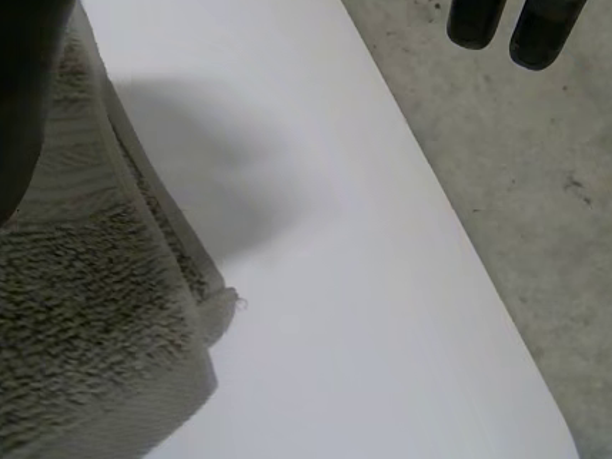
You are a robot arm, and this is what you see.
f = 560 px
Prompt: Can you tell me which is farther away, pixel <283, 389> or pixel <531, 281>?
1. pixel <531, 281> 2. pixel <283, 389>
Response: 1

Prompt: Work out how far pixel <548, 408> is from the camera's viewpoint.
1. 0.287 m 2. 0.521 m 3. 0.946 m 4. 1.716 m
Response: 2

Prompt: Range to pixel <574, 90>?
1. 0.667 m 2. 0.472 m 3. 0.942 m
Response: 2

